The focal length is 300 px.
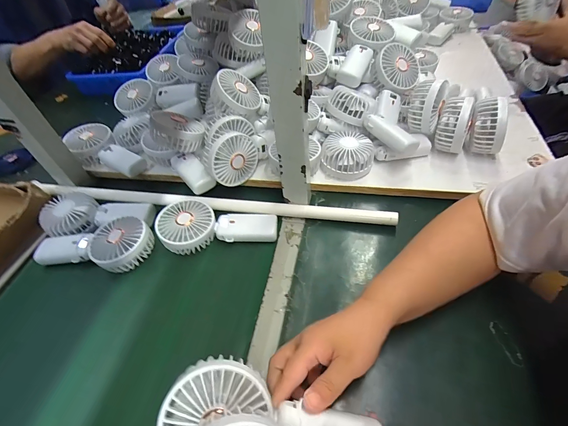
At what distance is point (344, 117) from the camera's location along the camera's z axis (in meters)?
0.52

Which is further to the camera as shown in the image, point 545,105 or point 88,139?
point 545,105

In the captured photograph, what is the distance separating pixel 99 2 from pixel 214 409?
3.588 feet

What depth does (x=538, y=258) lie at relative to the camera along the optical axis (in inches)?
11.70

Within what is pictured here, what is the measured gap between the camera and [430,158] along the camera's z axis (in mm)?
519

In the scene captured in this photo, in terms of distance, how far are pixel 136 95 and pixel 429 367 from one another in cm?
69.8

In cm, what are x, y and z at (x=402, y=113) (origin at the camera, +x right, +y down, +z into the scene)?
(23.1, -19.4, 58.4)

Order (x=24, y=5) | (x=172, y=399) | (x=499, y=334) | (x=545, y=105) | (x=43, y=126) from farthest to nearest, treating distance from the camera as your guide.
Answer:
(x=24, y=5)
(x=545, y=105)
(x=43, y=126)
(x=499, y=334)
(x=172, y=399)

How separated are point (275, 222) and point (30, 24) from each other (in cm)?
107.9

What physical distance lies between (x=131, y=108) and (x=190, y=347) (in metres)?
0.49

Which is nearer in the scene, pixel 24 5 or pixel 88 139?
pixel 88 139

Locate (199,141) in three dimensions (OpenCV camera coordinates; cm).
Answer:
(-14.4, -12.2, 51.4)

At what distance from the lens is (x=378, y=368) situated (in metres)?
0.33

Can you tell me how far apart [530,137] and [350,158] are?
33.4cm

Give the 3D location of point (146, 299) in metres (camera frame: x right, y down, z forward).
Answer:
(-0.228, 0.144, 0.499)

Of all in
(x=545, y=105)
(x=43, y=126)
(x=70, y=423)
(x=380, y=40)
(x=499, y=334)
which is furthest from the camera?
(x=545, y=105)

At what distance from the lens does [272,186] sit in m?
0.53

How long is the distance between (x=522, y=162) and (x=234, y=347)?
57.4cm

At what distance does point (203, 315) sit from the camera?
52.3cm

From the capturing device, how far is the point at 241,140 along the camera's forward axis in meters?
0.48

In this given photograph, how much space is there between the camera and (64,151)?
529 millimetres

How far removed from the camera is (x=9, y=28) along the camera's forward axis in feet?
2.98

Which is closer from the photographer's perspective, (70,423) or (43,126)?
(70,423)
